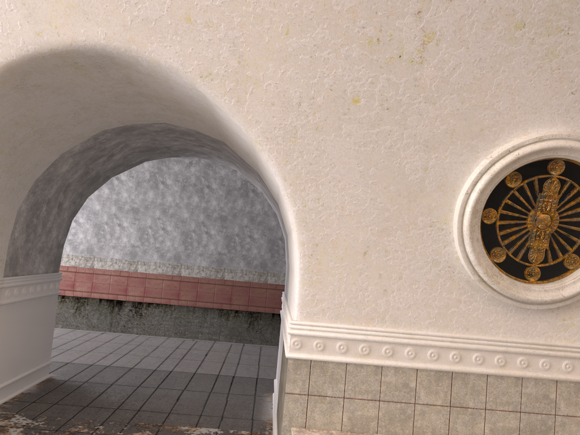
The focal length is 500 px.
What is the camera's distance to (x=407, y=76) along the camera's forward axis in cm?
313

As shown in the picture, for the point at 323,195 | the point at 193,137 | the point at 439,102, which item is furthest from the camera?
the point at 193,137

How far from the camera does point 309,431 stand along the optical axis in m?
3.41

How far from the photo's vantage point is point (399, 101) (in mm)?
3206

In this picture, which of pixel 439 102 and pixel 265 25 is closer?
pixel 265 25

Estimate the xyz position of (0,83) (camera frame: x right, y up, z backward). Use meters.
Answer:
(-1.89, 0.88, -3.28)

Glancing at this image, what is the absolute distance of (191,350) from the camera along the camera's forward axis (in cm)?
813

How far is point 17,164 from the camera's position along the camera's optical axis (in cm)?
436

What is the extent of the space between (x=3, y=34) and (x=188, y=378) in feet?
15.2

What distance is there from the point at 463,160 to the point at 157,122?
292 cm

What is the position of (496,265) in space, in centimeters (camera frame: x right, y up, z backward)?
(145, -34, -352)

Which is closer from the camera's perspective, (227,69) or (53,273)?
(227,69)

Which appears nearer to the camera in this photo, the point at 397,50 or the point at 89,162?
the point at 397,50

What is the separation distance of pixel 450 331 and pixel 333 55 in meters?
2.05

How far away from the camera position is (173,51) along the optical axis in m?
3.08

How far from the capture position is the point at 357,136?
3313 millimetres

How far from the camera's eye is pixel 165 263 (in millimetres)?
11595

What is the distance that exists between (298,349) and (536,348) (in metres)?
1.69

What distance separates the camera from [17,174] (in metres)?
4.47

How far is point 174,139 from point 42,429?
3.11 meters

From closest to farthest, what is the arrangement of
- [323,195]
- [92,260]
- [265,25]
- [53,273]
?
[265,25]
[323,195]
[53,273]
[92,260]

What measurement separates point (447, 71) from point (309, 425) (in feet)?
8.24

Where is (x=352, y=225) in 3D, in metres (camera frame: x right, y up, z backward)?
(0.43, -0.06, -3.49)
